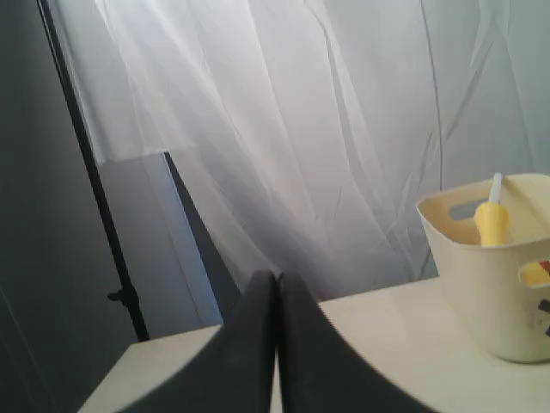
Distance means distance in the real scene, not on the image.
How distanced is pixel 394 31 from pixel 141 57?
49.5cm

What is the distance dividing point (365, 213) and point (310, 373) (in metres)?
0.790

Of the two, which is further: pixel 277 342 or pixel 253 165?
pixel 253 165

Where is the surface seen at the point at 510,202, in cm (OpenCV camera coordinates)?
(35.5, 2.3, 63.9)

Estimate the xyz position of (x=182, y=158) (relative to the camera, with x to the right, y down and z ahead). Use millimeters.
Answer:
(-204, -63, 946)

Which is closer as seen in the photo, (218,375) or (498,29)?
(218,375)

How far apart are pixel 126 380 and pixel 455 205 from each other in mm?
572

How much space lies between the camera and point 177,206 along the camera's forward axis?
104.2 centimetres

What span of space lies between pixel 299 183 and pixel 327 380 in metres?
0.785

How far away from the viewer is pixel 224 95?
2.732ft

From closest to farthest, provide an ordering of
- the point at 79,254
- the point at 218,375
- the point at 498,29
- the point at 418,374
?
the point at 218,375
the point at 418,374
the point at 498,29
the point at 79,254

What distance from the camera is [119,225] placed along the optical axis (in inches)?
42.76

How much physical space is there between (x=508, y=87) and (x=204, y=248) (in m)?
0.736

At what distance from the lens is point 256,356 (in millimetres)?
76

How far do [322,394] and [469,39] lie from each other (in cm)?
80.1

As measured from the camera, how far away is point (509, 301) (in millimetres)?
433

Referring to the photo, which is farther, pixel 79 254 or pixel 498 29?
pixel 79 254

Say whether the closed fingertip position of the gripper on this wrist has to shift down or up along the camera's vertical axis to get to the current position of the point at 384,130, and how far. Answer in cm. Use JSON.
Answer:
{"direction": "up", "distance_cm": 13.7}

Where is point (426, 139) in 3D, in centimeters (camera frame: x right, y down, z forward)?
(28.1, -8.7, 78.2)

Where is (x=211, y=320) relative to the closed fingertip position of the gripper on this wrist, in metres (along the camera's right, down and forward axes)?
(-0.168, 0.325, 1.017)

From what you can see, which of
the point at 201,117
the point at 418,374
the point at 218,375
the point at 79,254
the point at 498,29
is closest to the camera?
the point at 218,375

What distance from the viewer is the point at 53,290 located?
1171mm

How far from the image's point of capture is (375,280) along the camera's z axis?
88.4 centimetres

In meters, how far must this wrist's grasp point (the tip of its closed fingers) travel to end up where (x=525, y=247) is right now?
0.377

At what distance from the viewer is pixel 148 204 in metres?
1.056

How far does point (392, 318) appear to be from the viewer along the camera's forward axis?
24.24 inches

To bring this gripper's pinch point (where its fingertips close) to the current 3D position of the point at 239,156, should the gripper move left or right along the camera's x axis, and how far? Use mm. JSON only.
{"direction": "left", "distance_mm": 72}
